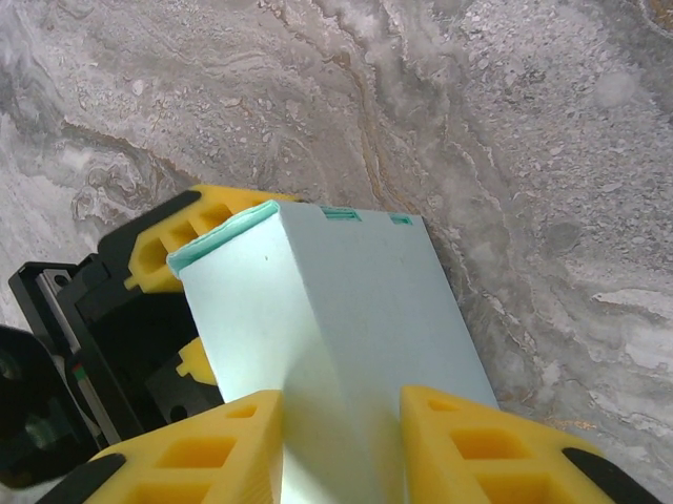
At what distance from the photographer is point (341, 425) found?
0.082 meters

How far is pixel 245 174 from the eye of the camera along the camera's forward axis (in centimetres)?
22.4

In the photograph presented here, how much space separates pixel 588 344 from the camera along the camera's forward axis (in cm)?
14.9

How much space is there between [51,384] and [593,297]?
0.190m

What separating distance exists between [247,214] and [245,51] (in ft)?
0.550

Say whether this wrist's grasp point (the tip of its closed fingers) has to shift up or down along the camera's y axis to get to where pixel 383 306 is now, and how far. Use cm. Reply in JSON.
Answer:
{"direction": "up", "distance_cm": 2.1}

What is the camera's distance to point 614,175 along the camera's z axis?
144 mm

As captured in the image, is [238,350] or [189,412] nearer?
[238,350]

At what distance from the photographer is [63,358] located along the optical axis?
0.139 metres

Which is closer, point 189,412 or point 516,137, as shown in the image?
point 189,412

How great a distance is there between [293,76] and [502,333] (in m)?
0.157

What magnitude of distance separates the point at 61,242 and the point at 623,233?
1.168 feet

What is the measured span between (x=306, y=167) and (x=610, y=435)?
16.8 centimetres

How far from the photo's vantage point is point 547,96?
0.154 metres

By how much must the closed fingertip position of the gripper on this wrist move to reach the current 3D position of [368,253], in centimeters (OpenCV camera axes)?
(0.8, -3.5, 2.4)

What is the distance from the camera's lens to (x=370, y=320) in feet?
0.334

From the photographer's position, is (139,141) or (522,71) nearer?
(522,71)

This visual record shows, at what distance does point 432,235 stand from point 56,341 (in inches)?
5.78

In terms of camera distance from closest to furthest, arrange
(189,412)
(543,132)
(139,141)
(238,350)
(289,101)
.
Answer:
(238,350) → (189,412) → (543,132) → (289,101) → (139,141)

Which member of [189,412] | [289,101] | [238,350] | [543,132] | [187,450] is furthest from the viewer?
[289,101]

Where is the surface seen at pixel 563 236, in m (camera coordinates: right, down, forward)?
(0.084, -0.006, 0.152)

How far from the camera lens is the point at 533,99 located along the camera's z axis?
6.14 inches

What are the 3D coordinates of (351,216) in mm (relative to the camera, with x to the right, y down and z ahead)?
(4, -10, 119)

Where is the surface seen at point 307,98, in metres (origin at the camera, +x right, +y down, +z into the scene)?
(-0.015, -0.077, 0.204)

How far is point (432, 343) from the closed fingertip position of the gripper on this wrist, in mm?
46

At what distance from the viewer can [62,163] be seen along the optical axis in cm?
31.0

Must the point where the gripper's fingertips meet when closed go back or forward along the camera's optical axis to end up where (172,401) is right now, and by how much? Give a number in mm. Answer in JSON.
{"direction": "forward", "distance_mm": 36}
